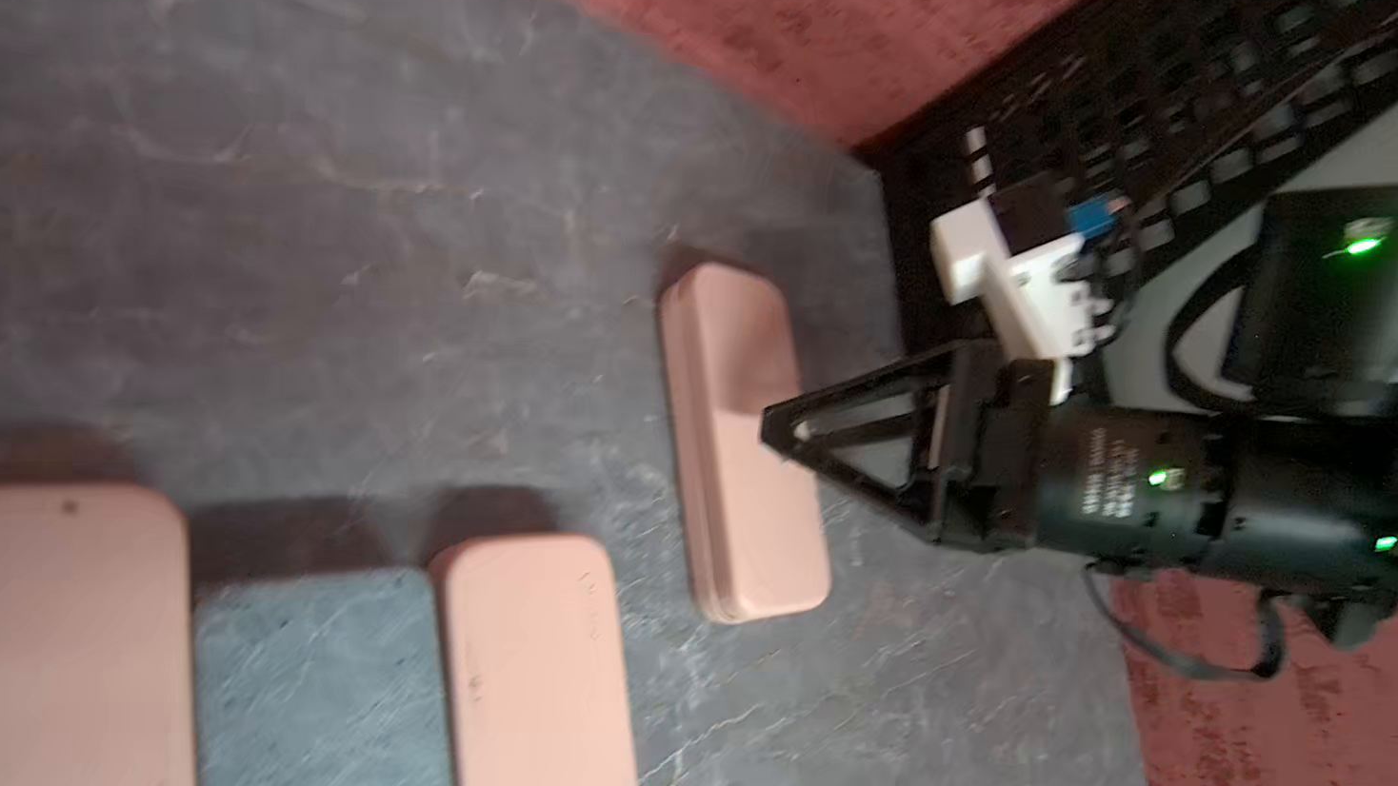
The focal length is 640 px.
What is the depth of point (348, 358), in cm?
24.0
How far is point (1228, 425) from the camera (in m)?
0.228
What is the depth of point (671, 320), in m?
0.329
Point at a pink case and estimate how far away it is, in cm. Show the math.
Pixel: (726, 328)
Edges: (712, 263), (767, 616)
Size in the image = √((767 − 712)² + (616 − 263)²) = 357 px
Real size ≈ 16.8 cm
Depth = focal length × real size / size in the image = 640 × 16.8 / 357 = 30.1 cm
